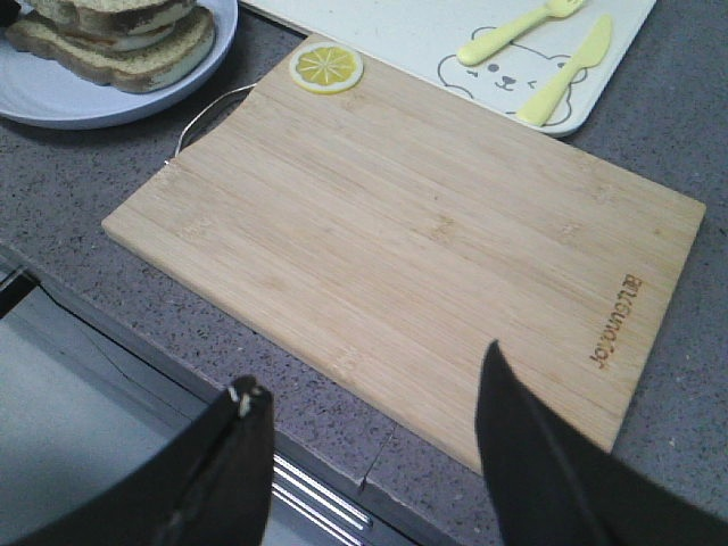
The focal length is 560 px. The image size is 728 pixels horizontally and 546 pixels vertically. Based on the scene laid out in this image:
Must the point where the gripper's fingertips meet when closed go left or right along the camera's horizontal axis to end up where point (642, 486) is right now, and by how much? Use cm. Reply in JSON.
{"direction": "right", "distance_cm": 3.3}

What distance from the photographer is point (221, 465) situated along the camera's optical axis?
0.084 m

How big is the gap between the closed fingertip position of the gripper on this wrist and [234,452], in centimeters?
3.5

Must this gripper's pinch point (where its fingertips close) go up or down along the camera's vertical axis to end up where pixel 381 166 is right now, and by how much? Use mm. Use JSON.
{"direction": "up", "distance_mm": 98}

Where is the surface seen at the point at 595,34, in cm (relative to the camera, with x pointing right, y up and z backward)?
(20.8, 19.9, -50.0)

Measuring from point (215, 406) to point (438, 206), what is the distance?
0.299 m

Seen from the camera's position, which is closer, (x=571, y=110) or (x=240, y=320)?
(x=240, y=320)

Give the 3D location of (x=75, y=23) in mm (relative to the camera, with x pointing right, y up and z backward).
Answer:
(-209, 173, -414)

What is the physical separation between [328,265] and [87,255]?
0.160 metres

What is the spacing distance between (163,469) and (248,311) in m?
0.262

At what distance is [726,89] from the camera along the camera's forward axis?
47.8cm

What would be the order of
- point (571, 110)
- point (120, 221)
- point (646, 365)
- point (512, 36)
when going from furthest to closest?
point (512, 36) → point (571, 110) → point (120, 221) → point (646, 365)

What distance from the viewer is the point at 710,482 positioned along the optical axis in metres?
0.305

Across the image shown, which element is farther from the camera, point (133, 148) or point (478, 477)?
point (133, 148)

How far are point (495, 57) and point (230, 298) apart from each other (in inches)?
12.24

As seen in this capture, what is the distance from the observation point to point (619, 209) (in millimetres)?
382

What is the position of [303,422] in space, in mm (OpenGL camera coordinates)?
(-32, -92, -317)

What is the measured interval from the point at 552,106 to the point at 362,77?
15.2cm

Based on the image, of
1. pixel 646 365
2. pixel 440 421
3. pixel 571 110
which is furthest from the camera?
pixel 571 110

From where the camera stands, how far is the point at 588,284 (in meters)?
0.350

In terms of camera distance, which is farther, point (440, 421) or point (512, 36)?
point (512, 36)

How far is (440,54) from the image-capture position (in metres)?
0.484

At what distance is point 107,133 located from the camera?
429 millimetres

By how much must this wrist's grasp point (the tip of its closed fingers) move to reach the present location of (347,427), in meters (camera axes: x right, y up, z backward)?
(-0.010, -0.062, -0.200)

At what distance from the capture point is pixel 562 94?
0.457 metres

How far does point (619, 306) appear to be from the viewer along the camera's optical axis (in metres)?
0.342

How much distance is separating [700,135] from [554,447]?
45.5 cm
